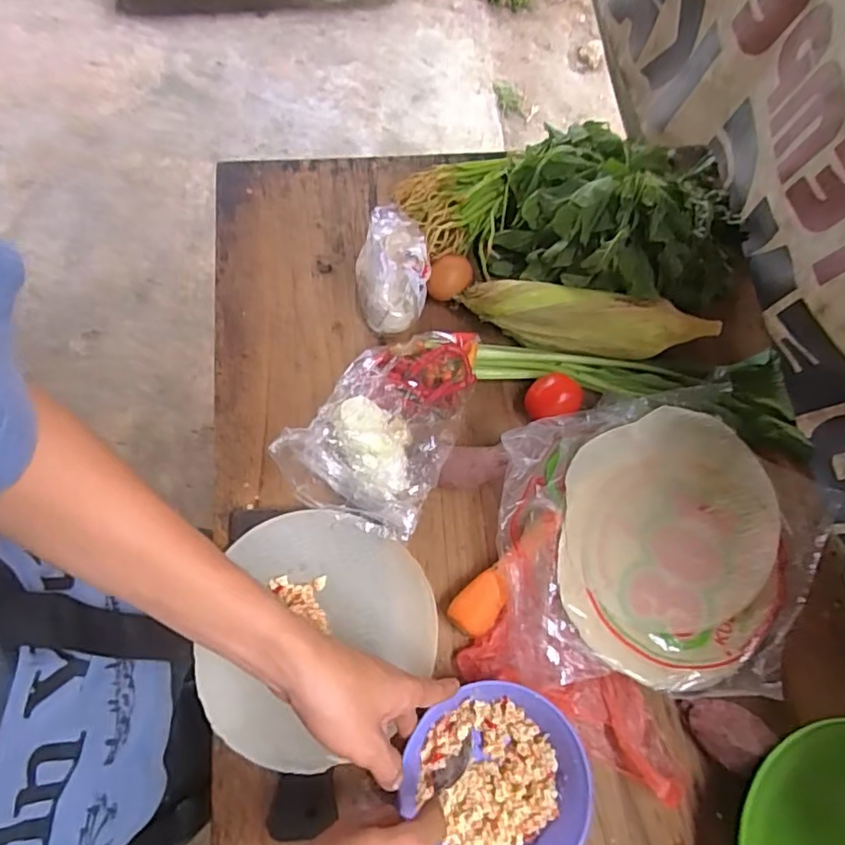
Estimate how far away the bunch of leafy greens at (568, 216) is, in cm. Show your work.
Edge pixels: (398, 186), (741, 244)
True span ≈ 36.0 cm
Span in the image = √((741 − 398)² + (244 − 186)²) = 348 px
Focal length ≈ 600 px
Depth = focal length × true span / span in the image = 600 × 36.0 / 348 = 62.1 cm
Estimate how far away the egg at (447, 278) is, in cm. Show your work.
Edge pixels: (449, 254), (449, 301)
True span ≈ 4.9 cm
Span in the image = 301 − 254 = 47 px
Depth = focal length × true span / span in the image = 600 × 4.9 / 47 = 62.6 cm
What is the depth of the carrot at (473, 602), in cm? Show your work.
Edge pixels: (453, 625), (503, 575)
True span ≈ 6.3 cm
Span in the image = √((503 − 453)² + (625 − 575)²) = 71 px
Depth = focal length × true span / span in the image = 600 × 6.3 / 71 = 53.2 cm
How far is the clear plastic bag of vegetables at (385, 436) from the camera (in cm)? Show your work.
Edge pixels: (470, 333), (375, 525)
True span ≈ 19.6 cm
Span in the image = √((470 − 375)² + (525 − 333)²) = 214 px
Depth = focal length × true span / span in the image = 600 × 19.6 / 214 = 55.0 cm
